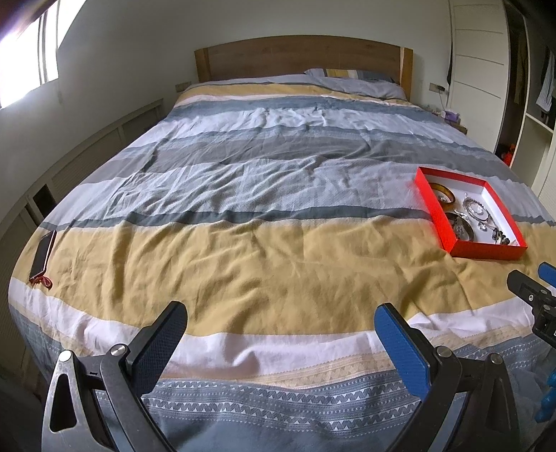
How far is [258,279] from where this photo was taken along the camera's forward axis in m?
0.23

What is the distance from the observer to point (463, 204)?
33.2 cm

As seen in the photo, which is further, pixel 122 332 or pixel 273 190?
pixel 273 190

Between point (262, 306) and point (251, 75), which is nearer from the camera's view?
point (262, 306)

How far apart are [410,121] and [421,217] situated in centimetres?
76.8

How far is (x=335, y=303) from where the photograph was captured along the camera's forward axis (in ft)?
0.67

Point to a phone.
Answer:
(43, 255)

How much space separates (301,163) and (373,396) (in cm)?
42.2

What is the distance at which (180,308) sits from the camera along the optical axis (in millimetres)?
95

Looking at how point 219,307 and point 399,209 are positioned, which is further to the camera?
point 399,209

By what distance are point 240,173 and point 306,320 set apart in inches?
12.91

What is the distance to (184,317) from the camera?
0.319 feet

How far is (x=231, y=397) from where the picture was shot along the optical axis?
0.13 meters

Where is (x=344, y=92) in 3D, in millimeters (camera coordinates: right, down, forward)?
(444, -917, 1261)

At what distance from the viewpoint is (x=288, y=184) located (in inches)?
15.46

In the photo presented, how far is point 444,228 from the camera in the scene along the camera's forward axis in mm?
265

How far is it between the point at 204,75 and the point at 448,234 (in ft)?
6.76

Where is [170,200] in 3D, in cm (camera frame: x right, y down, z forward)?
(-19.9, -5.0, 37.5)
